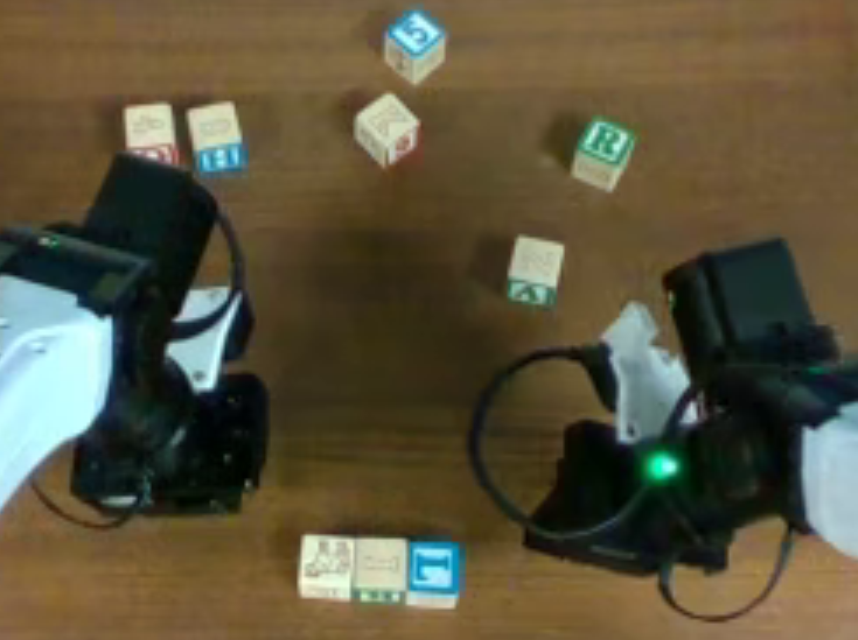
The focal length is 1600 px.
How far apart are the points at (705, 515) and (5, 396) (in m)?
0.362
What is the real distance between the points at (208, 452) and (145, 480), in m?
0.034
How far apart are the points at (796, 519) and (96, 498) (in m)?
0.348
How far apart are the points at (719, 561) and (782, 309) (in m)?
0.164
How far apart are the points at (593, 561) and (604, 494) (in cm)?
3.8
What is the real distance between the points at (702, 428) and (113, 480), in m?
0.295
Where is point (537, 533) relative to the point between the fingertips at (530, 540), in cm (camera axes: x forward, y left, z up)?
-1.3, -0.2, 0.5
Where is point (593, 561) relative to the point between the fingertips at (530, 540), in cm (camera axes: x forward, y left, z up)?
-8.4, -2.2, -0.3
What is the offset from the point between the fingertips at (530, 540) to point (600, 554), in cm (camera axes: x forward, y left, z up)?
-9.6, -2.4, 0.2
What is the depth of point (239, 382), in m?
0.819
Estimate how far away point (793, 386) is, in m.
0.667
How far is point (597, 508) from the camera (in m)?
0.795
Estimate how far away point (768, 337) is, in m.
0.727
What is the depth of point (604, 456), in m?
0.809
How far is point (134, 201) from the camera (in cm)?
73.3
